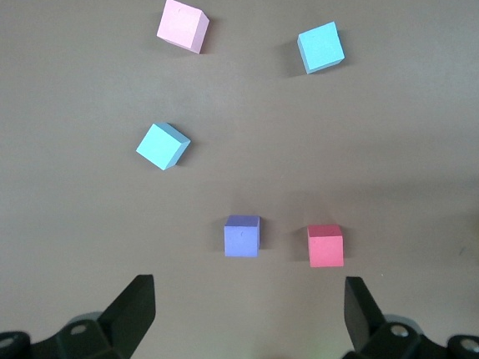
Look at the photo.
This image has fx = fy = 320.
If a wiper moved leftward across the whole photo, which would it pass later, the purple cube near (242,228) or the light blue block near (162,146)?
the light blue block
To push the light blue block near (162,146) away from the purple cube near (242,228), should I put my hand on the right or left side of the light blue block near (162,146), as seen from the camera?
right
Tearing strips off a print of this image starting at its top, which of the purple cube near (242,228) or the pink block near (184,23) is torn away first?
the pink block
